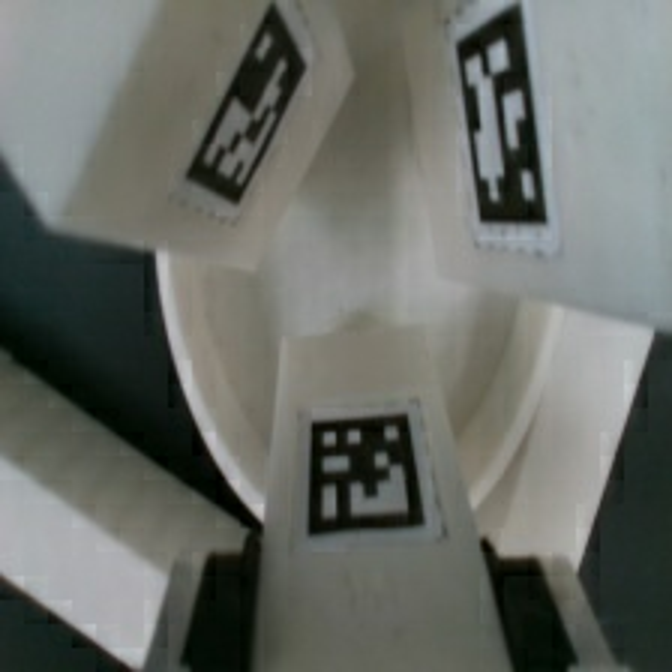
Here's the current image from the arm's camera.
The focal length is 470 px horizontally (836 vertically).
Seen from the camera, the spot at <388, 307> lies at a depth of 6 in.
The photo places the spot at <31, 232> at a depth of 6 in.
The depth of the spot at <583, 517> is 5 in.
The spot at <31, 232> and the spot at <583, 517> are 7 in apart.
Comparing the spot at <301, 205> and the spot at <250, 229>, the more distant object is the spot at <301, 205>.
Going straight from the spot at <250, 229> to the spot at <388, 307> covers 2 in.
